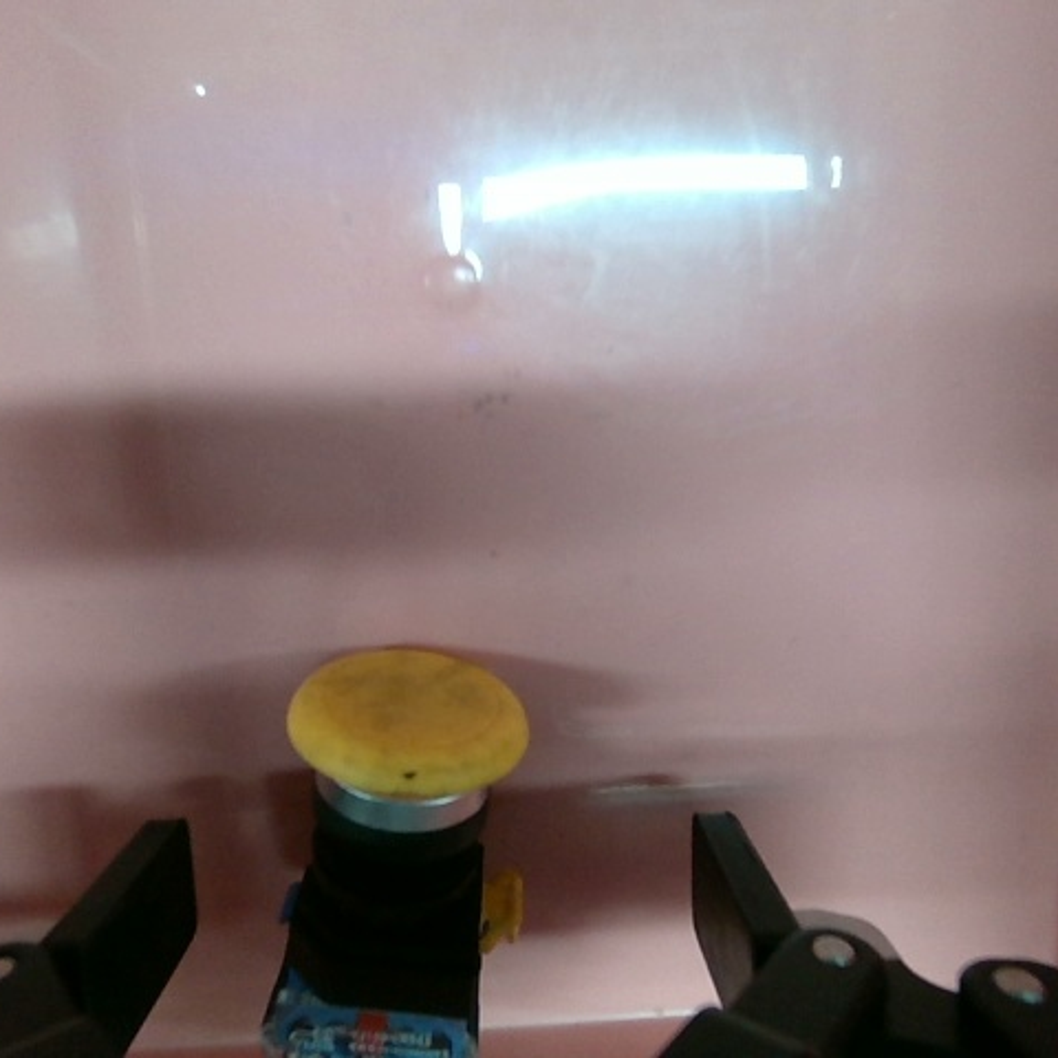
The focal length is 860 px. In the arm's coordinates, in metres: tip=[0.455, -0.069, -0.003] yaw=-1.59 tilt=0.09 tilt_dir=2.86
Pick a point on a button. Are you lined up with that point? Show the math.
Button: pixel (404, 761)
Going straight down, the gripper lands at: (445, 843)
Error right in the image ≈ -0.005 m
Error up in the image ≈ 0.027 m
Image right, in the arm's axes = (cos(yaw), sin(yaw)) = (cos(-1.59), sin(-1.59)) = (-0.019, -1.000)
Image up, in the arm's axes = (-sin(yaw), cos(yaw)) = (1.000, -0.019)
Move = error right * image right + error up * image up = -0.005 * (-0.019, -1.000) + 0.027 * (1.000, -0.019) = (0.027, 0.004) m
Goal = tip + move = (0.455, -0.069) + (0.027, 0.004) = (0.482, -0.065) m
Length of the move = sqrt(0.027^2 + 0.004^2) = 0.027 m
Lined up (within 0.02 m)? 0.027 >= 0.02, so no
